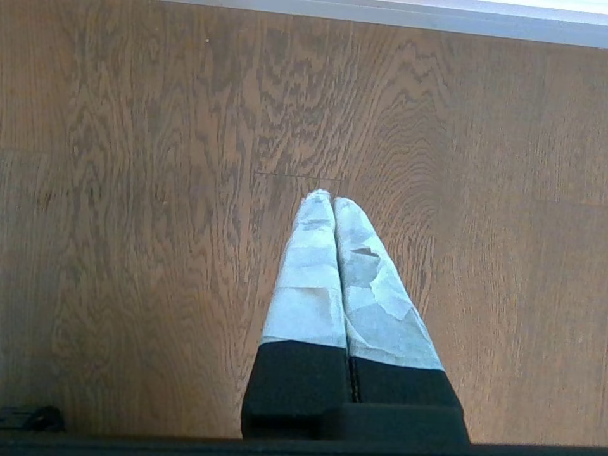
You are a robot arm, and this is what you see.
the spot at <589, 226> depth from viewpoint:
62.0 cm
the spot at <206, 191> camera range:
57.7 cm
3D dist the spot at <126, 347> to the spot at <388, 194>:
44.2 cm
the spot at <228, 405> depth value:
59.4 cm
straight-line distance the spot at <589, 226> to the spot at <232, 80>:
57.3 cm
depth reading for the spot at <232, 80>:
57.2 cm
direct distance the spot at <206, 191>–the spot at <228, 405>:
31.6 cm
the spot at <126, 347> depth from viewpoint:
58.0 cm
